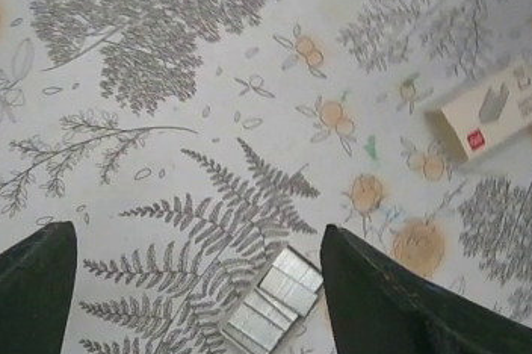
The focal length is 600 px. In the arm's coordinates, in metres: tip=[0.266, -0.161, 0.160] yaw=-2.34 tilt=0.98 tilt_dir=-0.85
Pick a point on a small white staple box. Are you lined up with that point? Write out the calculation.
Small white staple box: at (479, 117)
Spot straight below the gripper: (166, 232)
Error right in the picture ≈ 0.153 m
Error up in the picture ≈ 0.058 m
Picture right, in the arm's axes = (cos(yaw), sin(yaw)) = (cos(-2.34), sin(-2.34)) = (-0.696, -0.718)
Picture up, in the arm's axes = (-sin(yaw), cos(yaw)) = (0.718, -0.696)
Move = error right × picture right + error up × picture up = 0.153 × (-0.696, -0.718) + 0.058 × (0.718, -0.696) = (-0.065, -0.150) m
New position = tip + move = (0.266, -0.161) + (-0.065, -0.150) = (0.201, -0.311) m
Distance to move = √((-0.065)² + (-0.150)²) = 0.163 m
Lined up (within 0.02 m)? 0.163 ≥ 0.02, so no
